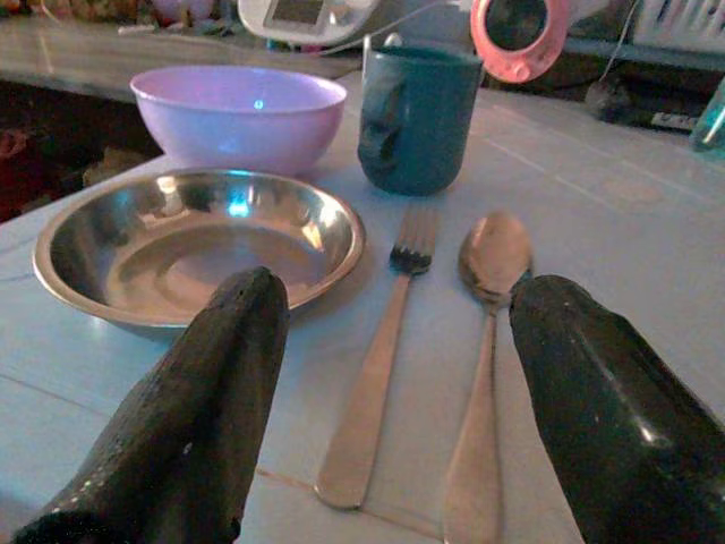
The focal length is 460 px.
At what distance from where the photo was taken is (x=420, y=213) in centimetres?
29.7

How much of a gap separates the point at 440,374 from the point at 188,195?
0.167m

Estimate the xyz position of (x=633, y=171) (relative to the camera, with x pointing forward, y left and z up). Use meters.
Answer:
(0.418, -0.254, 0.086)

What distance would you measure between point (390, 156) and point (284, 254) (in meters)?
0.104

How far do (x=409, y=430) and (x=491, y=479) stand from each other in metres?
0.030

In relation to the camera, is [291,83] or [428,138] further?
[291,83]

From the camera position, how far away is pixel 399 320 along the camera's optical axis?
20.7 cm

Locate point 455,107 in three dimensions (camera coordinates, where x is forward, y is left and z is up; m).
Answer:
(0.288, -0.061, 0.099)

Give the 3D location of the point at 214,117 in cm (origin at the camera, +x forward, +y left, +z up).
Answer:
(25.4, 8.0, 8.2)

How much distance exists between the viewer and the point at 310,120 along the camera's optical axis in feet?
0.909

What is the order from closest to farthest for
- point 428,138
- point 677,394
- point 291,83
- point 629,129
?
point 677,394 → point 428,138 → point 291,83 → point 629,129

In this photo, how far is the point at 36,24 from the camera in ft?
2.986

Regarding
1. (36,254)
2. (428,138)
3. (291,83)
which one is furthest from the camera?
(291,83)

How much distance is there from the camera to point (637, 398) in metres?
0.061

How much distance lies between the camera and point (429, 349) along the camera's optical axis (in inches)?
7.54

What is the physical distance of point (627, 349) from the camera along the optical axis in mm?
68

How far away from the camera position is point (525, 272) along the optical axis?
0.758 ft

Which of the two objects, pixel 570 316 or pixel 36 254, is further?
pixel 36 254

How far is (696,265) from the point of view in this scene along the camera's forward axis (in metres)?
0.274

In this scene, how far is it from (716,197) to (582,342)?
0.407 metres

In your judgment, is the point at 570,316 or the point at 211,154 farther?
the point at 211,154

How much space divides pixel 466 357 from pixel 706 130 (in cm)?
47.1

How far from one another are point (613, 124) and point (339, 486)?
0.592 m
